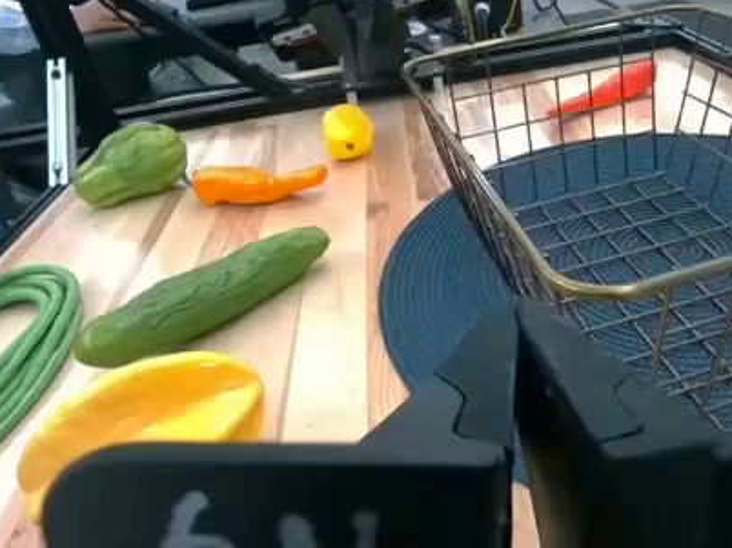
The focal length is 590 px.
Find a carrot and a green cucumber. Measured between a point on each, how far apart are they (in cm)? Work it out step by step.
Carrot: at (239, 184), depth ≈ 51.5 cm
Green cucumber: at (190, 303), depth ≈ 36.0 cm
Offset in the image plane ≈ 8.7 cm
Depth offset = 51.5 - 36.0 = 15.5 cm
Straight-line distance = √(offset in the image plane² + depth offset²) = √(8.7² + 15.5²) = 17.8 cm
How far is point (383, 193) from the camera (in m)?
0.508
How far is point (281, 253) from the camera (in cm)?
40.0
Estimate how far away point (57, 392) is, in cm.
34.7
